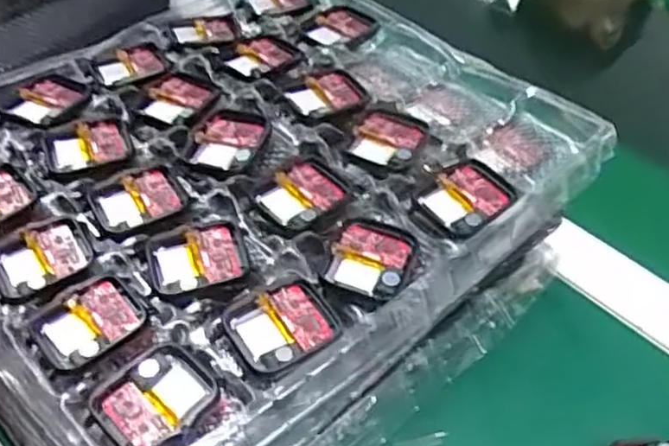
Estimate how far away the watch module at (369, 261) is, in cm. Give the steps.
Edges: (331, 246), (407, 275)
Real span: about 3.6 cm
Span in pixels = sqrt((407 - 331)^2 + (275 - 246)^2) = 81 px
Focal length: about 680 px
Distance = focal length * real span / span in pixels = 680 * 3.6 / 81 = 30.2 cm
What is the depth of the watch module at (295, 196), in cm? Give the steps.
Edges: (264, 216), (332, 173)
Real span: about 3.8 cm
Span in pixels = sqrt((332 - 264)^2 + (216 - 173)^2) = 80 px
Distance = focal length * real span / span in pixels = 680 * 3.8 / 80 = 32.3 cm
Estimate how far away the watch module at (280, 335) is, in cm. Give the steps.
Edges: (237, 352), (323, 303)
Real span: about 4.0 cm
Span in pixels = sqrt((323 - 237)^2 + (352 - 303)^2) = 99 px
Distance = focal length * real span / span in pixels = 680 * 4.0 / 99 = 27.5 cm
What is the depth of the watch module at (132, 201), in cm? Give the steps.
Edges: (97, 220), (176, 182)
Real span: about 4.1 cm
Span in pixels = sqrt((176 - 97)^2 + (220 - 182)^2) = 88 px
Distance = focal length * real span / span in pixels = 680 * 4.1 / 88 = 31.7 cm
